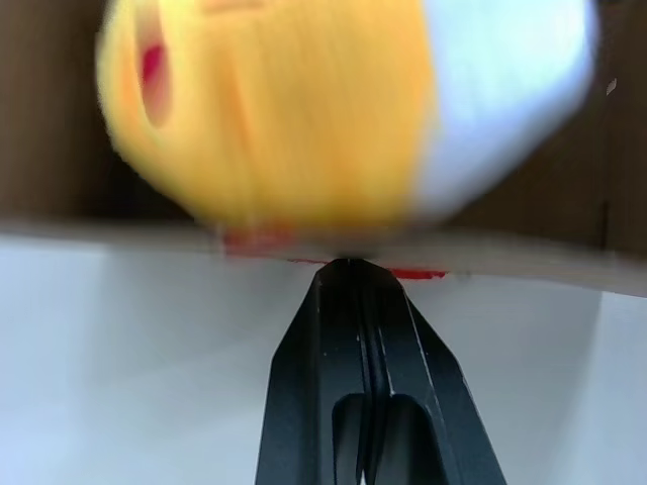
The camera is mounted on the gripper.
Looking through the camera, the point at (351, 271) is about 8.1 cm away.
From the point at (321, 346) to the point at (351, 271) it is 2.1 cm.
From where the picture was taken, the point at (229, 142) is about 6.4 cm away.
